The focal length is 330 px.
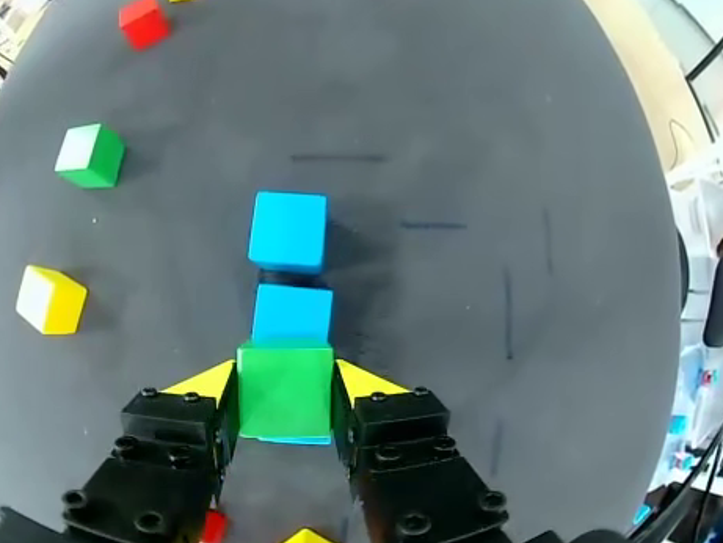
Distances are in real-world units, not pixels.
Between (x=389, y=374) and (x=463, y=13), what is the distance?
0.264m

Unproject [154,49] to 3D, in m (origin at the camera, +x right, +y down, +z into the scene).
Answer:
(-0.146, -0.165, 0.168)

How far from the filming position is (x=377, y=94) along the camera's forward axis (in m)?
0.177

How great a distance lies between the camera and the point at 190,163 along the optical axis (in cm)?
16.1

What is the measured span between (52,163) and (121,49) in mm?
109

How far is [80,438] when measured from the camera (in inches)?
5.19

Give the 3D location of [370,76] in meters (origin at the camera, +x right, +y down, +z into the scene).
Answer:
(0.010, -0.118, 0.179)

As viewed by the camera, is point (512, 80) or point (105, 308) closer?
point (105, 308)

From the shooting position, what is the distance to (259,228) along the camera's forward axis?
0.131m

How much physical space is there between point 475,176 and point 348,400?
14.5cm

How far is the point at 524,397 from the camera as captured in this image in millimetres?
164

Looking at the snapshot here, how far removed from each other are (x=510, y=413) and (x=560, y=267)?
3.46 inches

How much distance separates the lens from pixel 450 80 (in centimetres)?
18.4

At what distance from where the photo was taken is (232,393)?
0.087 meters

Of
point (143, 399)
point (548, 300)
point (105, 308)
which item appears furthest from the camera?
point (548, 300)

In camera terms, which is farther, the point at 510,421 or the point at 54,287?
the point at 510,421

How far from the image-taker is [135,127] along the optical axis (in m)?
0.159

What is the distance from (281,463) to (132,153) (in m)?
0.200

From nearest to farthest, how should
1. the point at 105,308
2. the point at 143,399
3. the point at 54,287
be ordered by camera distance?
the point at 143,399
the point at 54,287
the point at 105,308

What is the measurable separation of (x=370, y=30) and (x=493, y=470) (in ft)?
0.942

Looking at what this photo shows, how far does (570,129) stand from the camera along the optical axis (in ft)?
0.625

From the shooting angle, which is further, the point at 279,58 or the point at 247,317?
the point at 279,58

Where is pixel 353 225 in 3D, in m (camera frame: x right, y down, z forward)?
(-0.004, -0.023, 0.166)
